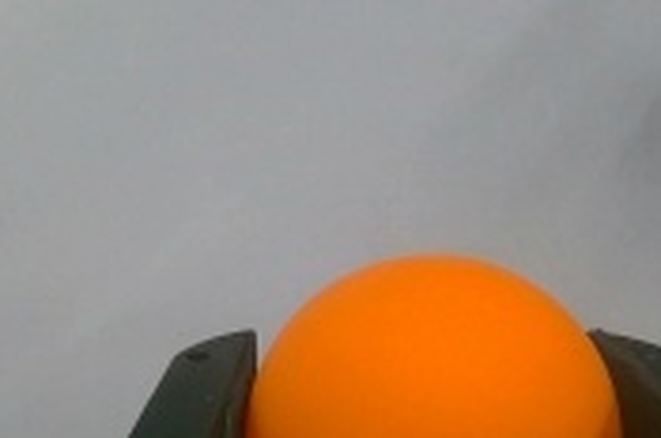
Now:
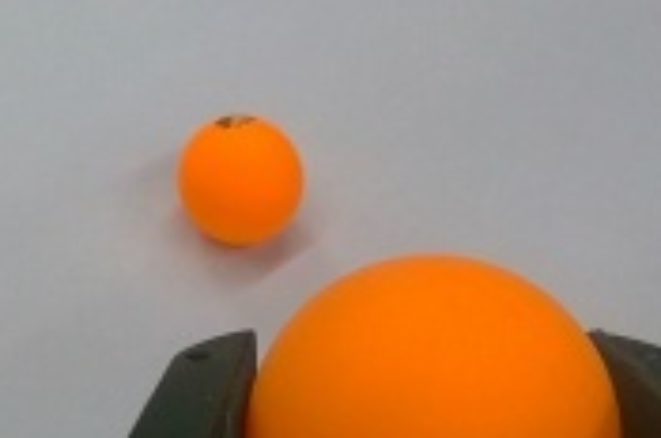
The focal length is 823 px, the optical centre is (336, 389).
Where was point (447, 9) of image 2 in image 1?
out of view
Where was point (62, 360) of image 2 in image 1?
out of view
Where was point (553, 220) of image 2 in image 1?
[166, 183]
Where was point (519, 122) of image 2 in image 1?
[116, 50]
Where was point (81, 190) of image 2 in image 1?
out of view
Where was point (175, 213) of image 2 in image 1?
out of view
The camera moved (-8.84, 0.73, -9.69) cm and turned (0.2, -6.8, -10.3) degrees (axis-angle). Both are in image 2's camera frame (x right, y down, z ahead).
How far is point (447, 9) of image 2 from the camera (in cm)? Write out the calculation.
Same point in image 1: out of view, so can't triangulate
Depth: about 34.8 cm
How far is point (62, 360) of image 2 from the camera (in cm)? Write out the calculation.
Same point in image 1: out of view, so can't triangulate
Depth: about 24.8 cm
